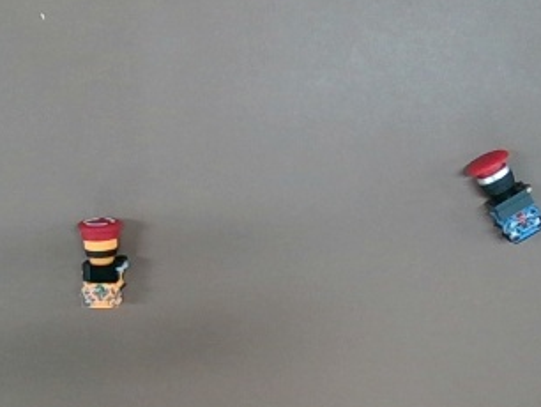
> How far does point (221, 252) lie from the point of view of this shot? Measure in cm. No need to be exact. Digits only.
63
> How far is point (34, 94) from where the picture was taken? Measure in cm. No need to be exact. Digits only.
62
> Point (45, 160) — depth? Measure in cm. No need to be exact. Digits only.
62
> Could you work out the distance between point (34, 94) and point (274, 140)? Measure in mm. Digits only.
218
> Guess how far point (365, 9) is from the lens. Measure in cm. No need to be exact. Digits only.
60
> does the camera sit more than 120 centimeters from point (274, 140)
No
